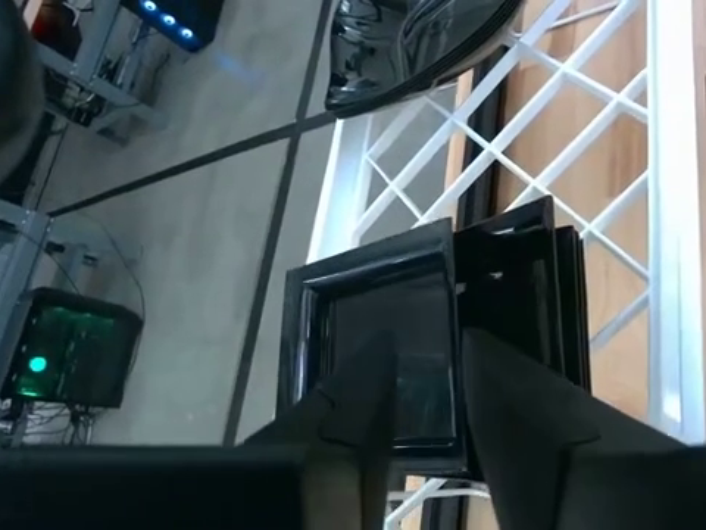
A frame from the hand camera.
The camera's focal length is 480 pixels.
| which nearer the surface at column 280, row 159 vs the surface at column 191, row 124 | The surface at column 280, row 159. |
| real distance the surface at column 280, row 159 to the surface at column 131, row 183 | 1.46 m. |
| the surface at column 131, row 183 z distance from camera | 3.05 m. |
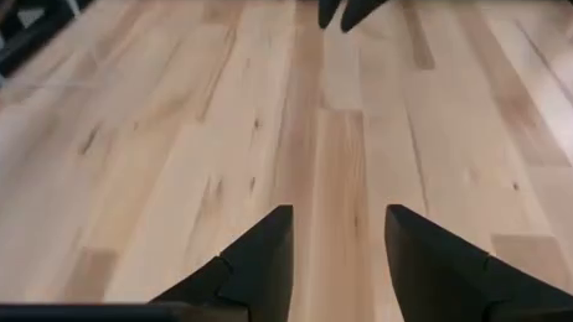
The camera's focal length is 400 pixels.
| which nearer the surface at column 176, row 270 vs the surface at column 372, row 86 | The surface at column 176, row 270. |
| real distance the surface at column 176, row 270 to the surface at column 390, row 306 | 0.14 m. |
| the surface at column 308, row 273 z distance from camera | 0.27 m. |
